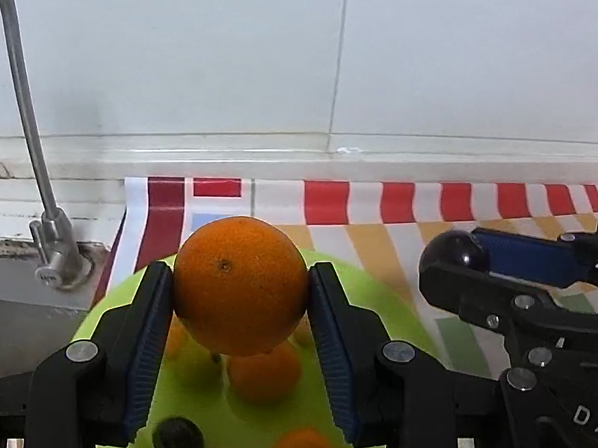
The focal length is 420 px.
In reality, the big orange at <242, 277> is 4 cm wide.
